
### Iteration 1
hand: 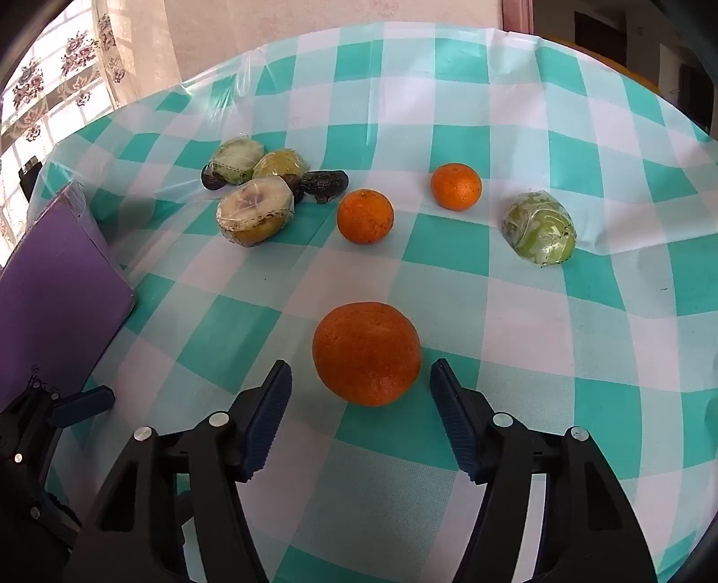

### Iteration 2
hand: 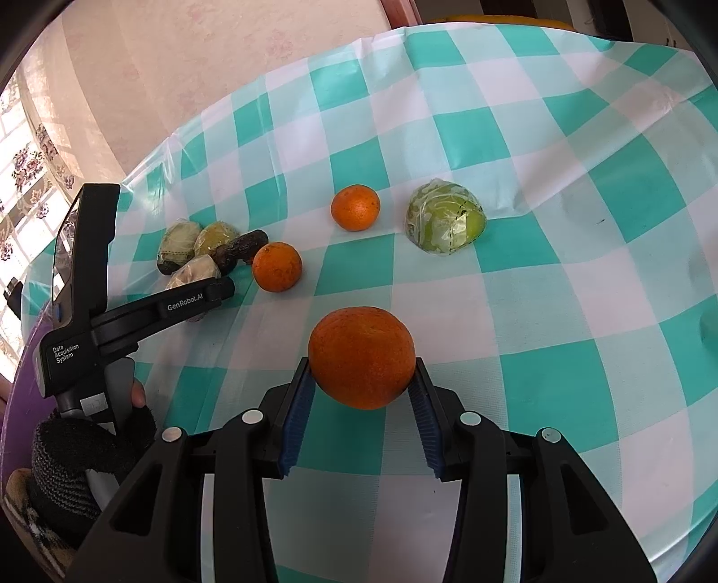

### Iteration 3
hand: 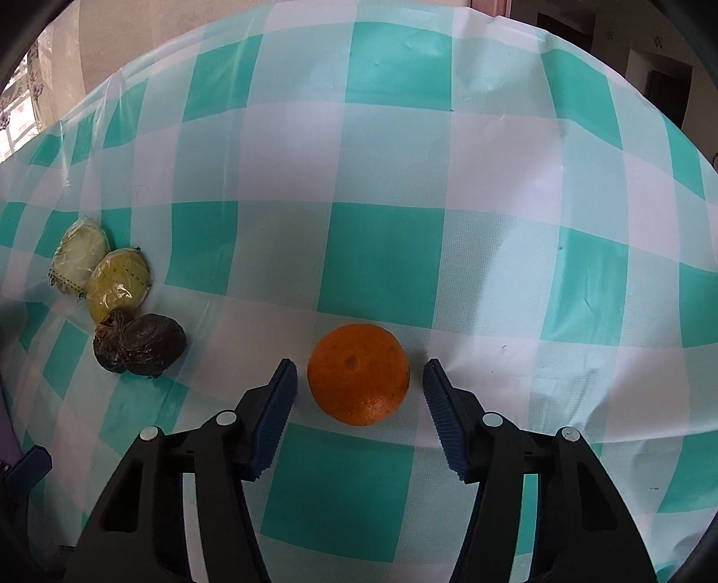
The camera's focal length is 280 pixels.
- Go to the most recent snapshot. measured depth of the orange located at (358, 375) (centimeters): 9.6
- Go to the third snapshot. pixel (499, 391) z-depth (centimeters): 11.3
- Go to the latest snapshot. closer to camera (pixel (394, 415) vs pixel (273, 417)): pixel (273, 417)
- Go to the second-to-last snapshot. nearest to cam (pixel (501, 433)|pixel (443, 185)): pixel (501, 433)
